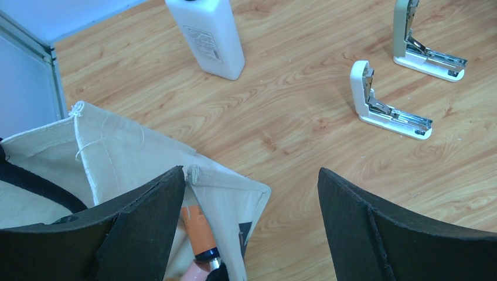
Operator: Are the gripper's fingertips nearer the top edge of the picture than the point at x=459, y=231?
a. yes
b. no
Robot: a
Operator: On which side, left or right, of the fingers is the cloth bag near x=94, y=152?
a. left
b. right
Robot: a
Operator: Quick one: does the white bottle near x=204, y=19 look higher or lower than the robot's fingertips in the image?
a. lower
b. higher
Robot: b
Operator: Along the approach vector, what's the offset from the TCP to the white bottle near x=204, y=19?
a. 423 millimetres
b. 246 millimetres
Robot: b
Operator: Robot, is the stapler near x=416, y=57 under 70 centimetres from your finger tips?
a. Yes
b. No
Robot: a
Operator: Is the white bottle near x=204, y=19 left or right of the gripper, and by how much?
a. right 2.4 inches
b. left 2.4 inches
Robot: b
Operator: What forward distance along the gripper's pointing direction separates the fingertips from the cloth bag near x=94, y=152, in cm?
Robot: 2.3 centimetres
